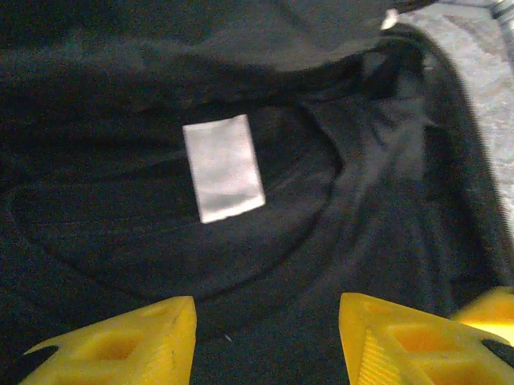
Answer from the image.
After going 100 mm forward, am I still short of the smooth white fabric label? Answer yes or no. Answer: no
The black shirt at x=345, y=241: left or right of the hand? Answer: right
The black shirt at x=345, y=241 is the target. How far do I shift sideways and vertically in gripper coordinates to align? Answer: right: 48 mm and down: 35 mm
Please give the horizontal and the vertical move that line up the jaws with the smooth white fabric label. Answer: left: 20 mm and up: 18 mm
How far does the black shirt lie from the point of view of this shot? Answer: about 187 mm
